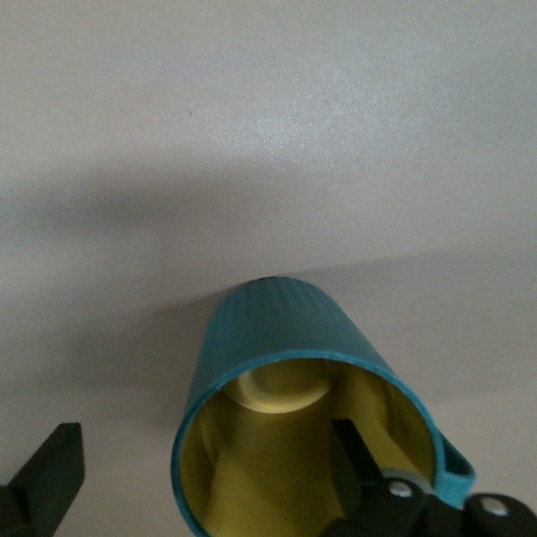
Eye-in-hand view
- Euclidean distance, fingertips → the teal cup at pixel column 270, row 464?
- About 4 cm from the teal cup at pixel column 270, row 464.
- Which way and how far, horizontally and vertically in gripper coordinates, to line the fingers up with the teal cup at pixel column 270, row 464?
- In the tool frame, pointing the fingers straight at the teal cup at pixel column 270, row 464 calls for a shift of 3 cm right and 3 cm down.
